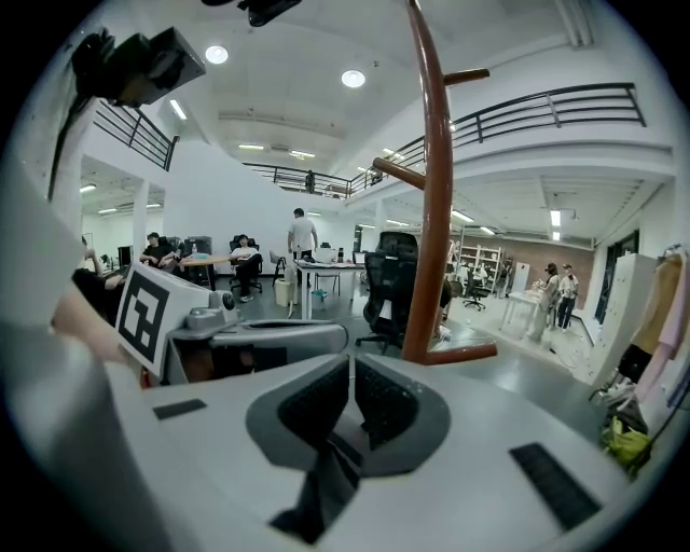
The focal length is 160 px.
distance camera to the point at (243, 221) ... 12.3ft.
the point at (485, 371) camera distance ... 3.8ft.
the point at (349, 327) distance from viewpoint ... 7.1ft.
